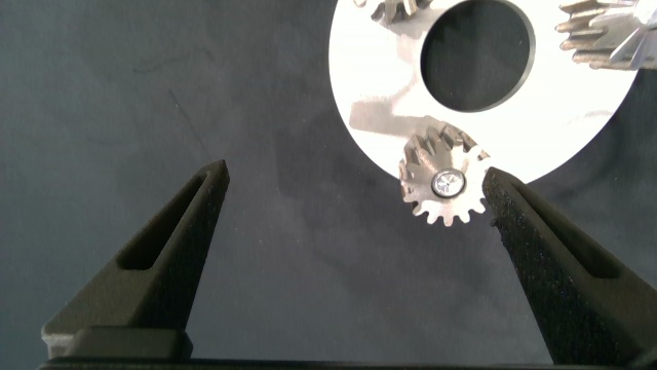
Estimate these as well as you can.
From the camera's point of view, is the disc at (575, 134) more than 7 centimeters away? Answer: yep
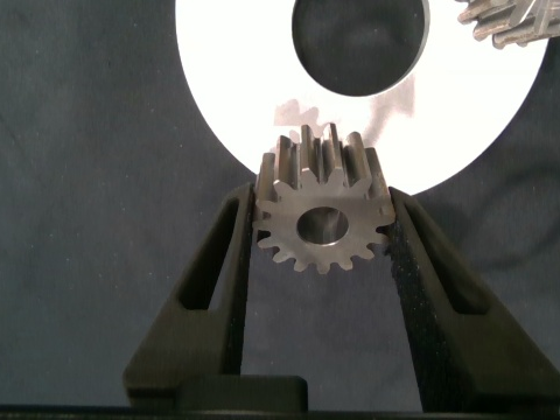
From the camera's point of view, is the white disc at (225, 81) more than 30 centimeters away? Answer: nope
